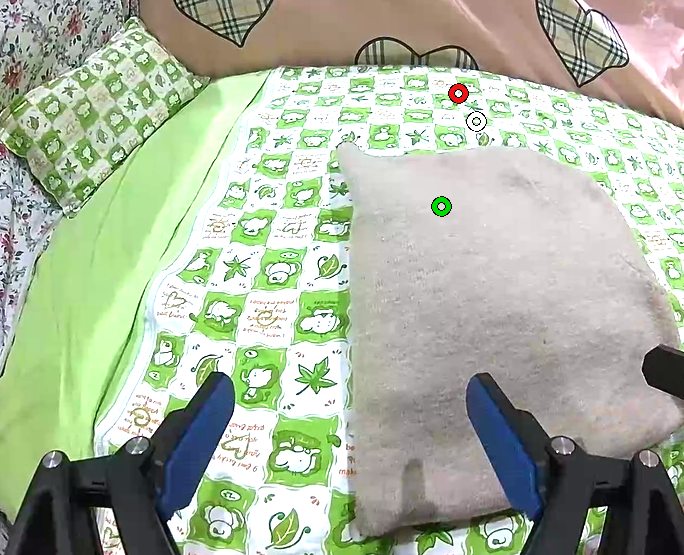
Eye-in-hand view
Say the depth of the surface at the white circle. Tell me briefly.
0.378 m, roughly.
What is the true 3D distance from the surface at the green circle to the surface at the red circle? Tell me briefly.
0.303 m
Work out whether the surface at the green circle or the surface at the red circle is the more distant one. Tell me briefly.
The surface at the red circle, by depth.
